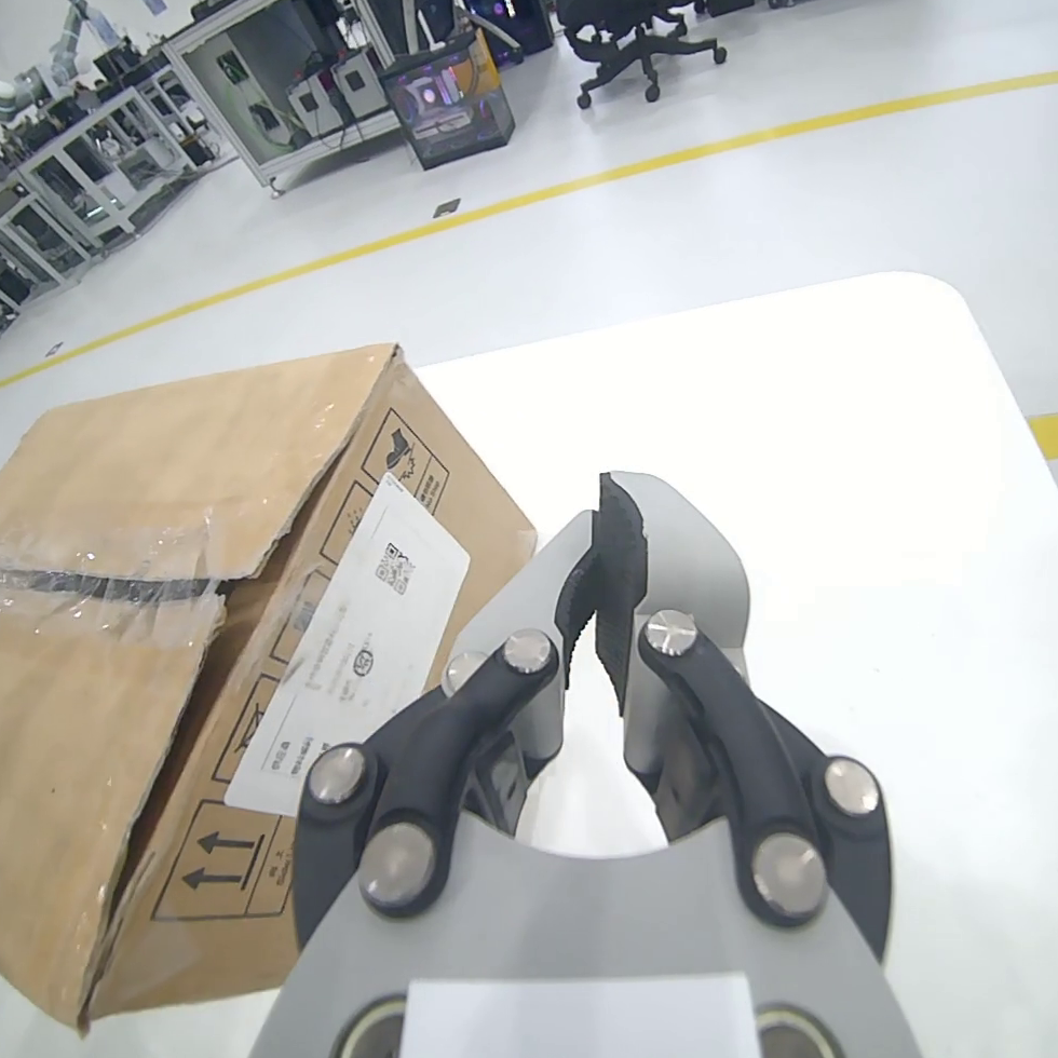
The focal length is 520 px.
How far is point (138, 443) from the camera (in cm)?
25.9
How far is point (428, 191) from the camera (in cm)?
235.4
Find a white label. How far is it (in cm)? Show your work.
Position in the image: (334, 658)
Endpoints: (286, 816), (434, 518)
Apparent size = √((434 − 286)² + (816 − 518)²) = 333 px
Actual size ≈ 13.1 cm
Distance = focal length × actual size ÷ apparent size = 520 × 13.1 ÷ 333 = 20.5 cm
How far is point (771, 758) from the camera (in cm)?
7.0
